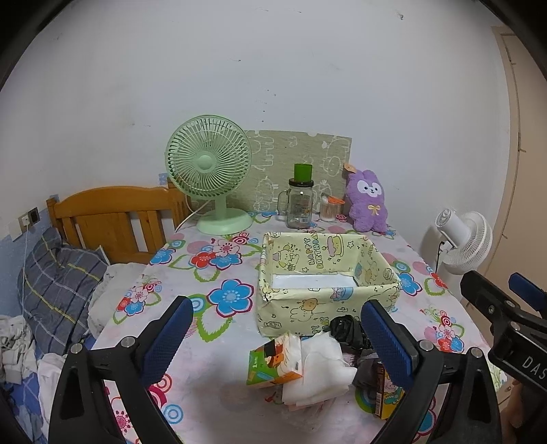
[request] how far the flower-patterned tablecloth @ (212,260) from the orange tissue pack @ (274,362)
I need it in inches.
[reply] That's roughly 11.8 inches.
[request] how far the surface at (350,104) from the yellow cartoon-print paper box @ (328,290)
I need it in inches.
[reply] That's roughly 24.9 inches.
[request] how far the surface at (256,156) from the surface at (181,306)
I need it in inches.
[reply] That's roughly 25.0 inches.
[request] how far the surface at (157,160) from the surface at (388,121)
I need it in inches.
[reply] That's roughly 32.9 inches.
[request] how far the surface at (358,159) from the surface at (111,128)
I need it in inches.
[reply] That's roughly 37.3 inches.
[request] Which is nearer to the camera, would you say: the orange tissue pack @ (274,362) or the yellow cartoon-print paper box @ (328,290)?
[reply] That's the orange tissue pack.
